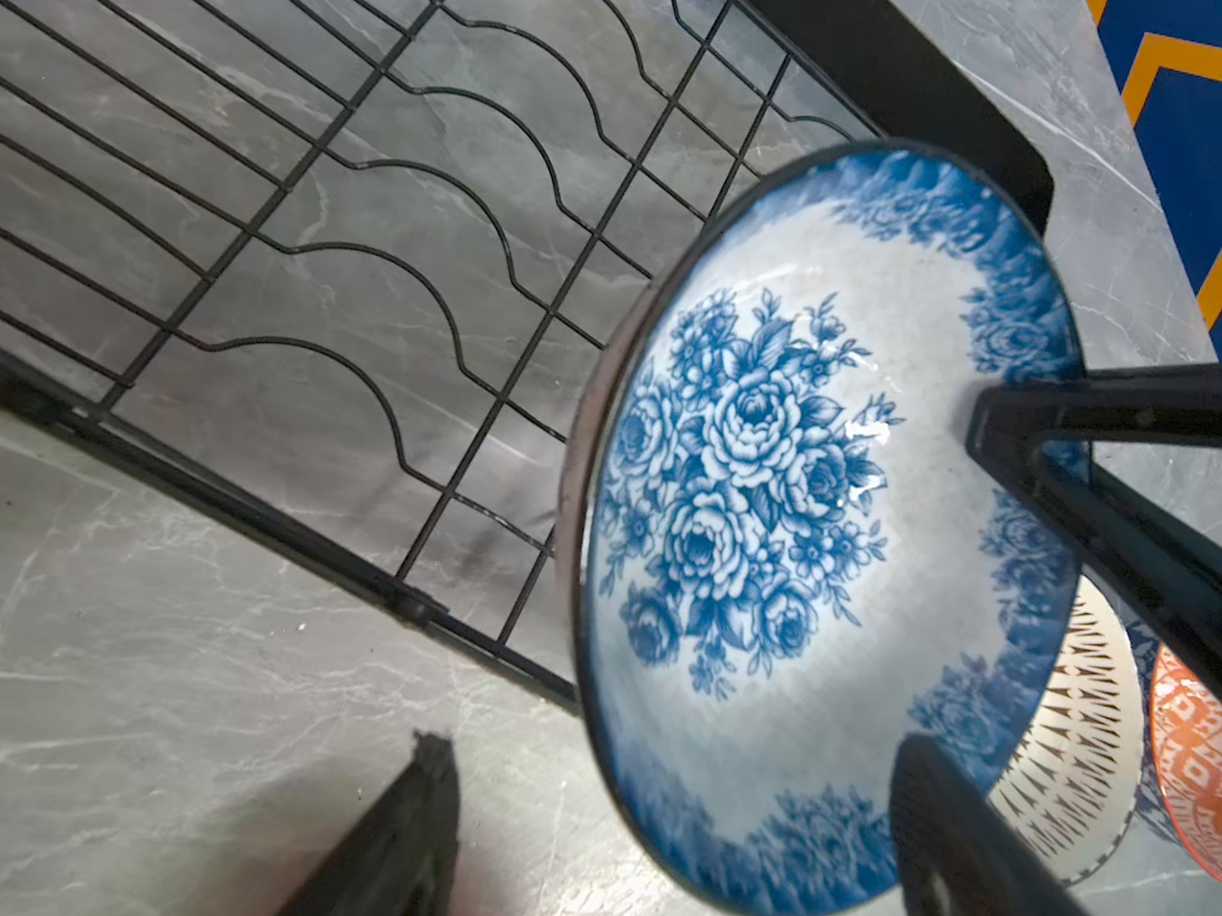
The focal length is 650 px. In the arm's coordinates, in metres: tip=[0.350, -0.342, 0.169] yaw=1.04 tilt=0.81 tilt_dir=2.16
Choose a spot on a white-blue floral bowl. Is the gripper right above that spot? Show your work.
White-blue floral bowl: pixel (822, 598)
Going straight down, the gripper lands at: (660, 770)
Offset right in the image: about 0.055 m
Offset up in the image: about 0.022 m
Image right, in the arm's axes = (cos(yaw), sin(yaw)) = (cos(1.04), sin(1.04)) = (0.506, 0.862)
Image up, in the arm's axes = (-sin(yaw), cos(yaw)) = (-0.862, 0.506)
Move = offset right * image right + offset up * image up = 0.055 * (0.506, 0.862) + 0.022 * (-0.862, 0.506) = (0.009, 0.059) m
New position = tip + move = (0.350, -0.342) + (0.009, 0.059) = (0.359, -0.283) m
Length of the move = sqrt(0.009^2 + 0.059^2) = 0.060 m
Lined up (within 0.02 m)? 0.060 >= 0.02, so no
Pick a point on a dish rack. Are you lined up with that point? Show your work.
Dish rack: pixel (264, 137)
Going straight down, the gripper lands at: (660, 770)
Offset right in the image: about -0.089 m
Offset up in the image: about 0.165 m
Image right, in the arm's axes = (cos(yaw), sin(yaw)) = (cos(1.04), sin(1.04)) = (0.506, 0.862)
Image up, in the arm's axes = (-sin(yaw), cos(yaw)) = (-0.862, 0.506)
Move = offset right * image right + offset up * image up = -0.089 * (0.506, 0.862) + 0.165 * (-0.862, 0.506) = (-0.187, 0.007) m
New position = tip + move = (0.350, -0.342) + (-0.187, 0.007) = (0.163, -0.335) m
Length of the move = sqrt((-0.187)^2 + 0.007^2) = 0.187 m
Lined up (within 0.02 m)? 0.187 >= 0.02, so no
